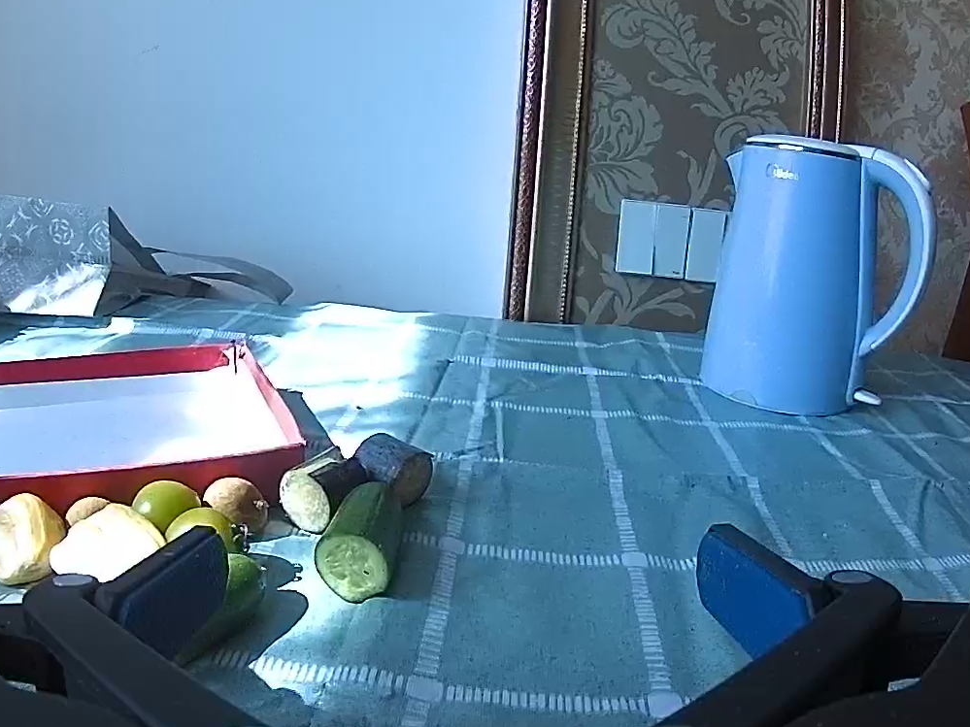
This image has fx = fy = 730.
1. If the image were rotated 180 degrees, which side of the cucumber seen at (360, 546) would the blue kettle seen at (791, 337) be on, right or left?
Left.
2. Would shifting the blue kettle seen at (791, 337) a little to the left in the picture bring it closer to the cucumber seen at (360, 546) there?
Yes.
